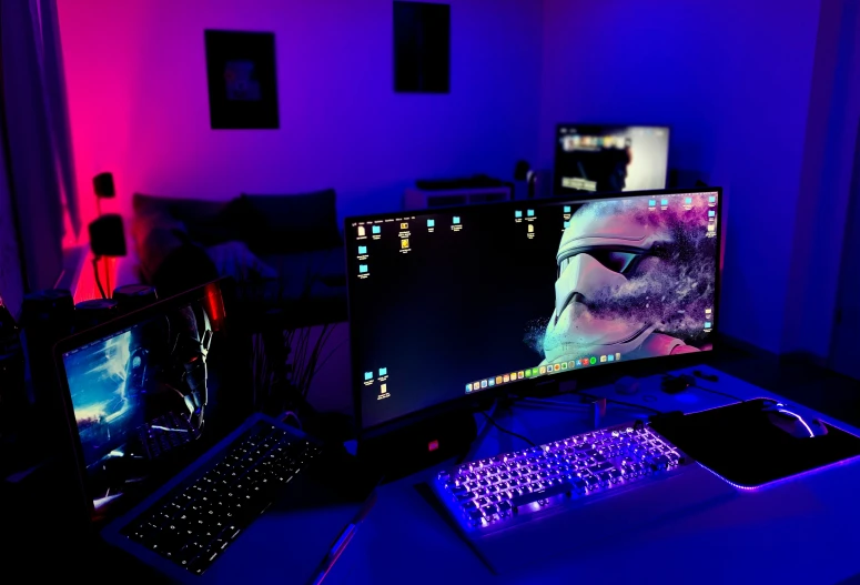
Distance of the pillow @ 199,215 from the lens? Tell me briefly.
14.0 ft.
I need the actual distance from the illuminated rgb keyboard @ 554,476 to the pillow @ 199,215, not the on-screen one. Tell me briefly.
approx 10.8 ft
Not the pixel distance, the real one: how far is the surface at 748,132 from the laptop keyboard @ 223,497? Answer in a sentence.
I get 9.7 ft.
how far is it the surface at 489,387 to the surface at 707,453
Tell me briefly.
Roughly 1.2 ft in a straight line.
